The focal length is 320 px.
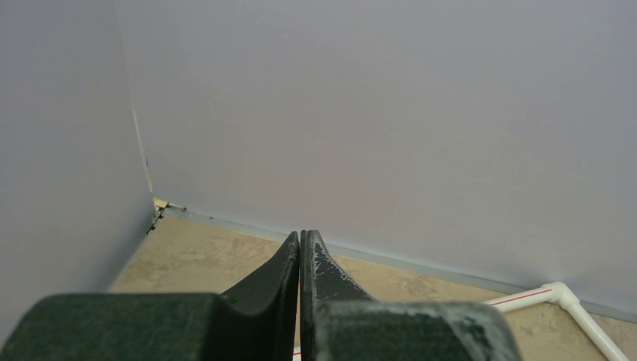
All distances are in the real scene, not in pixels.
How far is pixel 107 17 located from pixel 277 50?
21.7 centimetres

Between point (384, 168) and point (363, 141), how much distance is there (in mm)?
59

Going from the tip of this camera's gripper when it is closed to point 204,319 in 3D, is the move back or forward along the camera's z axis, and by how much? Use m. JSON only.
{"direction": "back", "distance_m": 0.117}

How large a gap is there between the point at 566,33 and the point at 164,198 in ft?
2.21

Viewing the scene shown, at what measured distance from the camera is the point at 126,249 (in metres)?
0.54

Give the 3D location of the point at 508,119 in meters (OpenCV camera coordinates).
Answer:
(0.245, -0.085, 0.424)

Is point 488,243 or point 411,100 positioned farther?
point 488,243

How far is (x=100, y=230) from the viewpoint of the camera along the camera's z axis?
483 millimetres

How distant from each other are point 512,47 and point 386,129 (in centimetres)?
17.7

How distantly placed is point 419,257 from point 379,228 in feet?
0.36

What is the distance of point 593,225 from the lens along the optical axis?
1.691 ft

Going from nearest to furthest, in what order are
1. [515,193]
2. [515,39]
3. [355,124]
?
1. [515,39]
2. [355,124]
3. [515,193]

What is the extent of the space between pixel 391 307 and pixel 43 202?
1.554ft

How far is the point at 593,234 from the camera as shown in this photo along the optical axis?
1.732 feet

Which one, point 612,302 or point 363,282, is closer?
point 363,282

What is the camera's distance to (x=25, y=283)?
0.37 m

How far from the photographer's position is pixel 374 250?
2.067ft

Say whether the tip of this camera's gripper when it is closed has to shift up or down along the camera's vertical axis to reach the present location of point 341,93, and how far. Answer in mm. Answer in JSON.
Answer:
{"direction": "up", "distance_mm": 147}

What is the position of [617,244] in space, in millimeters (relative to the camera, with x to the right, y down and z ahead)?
(493, 101, 535)

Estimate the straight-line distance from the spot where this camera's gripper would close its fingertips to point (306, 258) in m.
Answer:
0.04

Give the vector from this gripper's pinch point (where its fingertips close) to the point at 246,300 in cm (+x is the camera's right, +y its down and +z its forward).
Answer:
(-0.9, 0.1, -7.6)

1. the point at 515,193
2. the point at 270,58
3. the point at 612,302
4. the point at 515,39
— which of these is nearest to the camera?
the point at 515,39

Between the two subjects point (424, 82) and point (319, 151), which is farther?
point (319, 151)

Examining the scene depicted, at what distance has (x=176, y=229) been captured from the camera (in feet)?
1.94

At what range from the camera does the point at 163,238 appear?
0.57 meters

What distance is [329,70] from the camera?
418 mm

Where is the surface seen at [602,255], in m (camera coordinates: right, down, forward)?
(0.487, 0.125, 0.557)
